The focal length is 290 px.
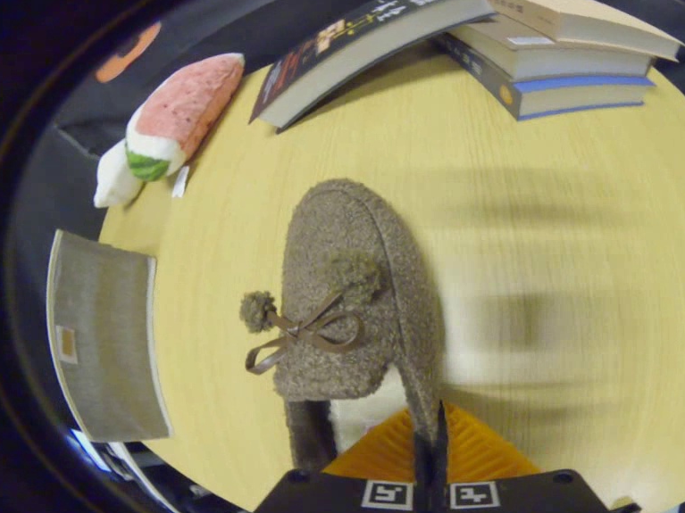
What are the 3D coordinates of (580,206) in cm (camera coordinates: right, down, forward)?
(16.4, -4.7, 15.2)

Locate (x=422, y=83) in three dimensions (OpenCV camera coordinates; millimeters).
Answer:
(65, -218, 250)

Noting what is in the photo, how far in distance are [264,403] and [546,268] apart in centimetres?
24.6

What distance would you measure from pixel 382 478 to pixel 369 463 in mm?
12

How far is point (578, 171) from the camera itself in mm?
159

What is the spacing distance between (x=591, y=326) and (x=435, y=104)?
0.844 ft

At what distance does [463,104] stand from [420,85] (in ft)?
0.212

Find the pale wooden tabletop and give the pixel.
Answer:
(619,222)

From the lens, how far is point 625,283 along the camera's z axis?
0.399 ft

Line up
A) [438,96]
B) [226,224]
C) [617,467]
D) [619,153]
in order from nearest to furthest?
[617,467] → [619,153] → [438,96] → [226,224]

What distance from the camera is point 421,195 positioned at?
0.203 meters

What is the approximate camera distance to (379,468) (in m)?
0.075

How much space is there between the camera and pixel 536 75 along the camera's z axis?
0.472ft

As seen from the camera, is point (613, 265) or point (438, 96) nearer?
point (613, 265)

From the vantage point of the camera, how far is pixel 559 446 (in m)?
0.106

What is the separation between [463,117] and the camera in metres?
0.214

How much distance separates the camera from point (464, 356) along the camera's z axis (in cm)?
15.5

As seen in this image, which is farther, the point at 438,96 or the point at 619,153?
the point at 438,96
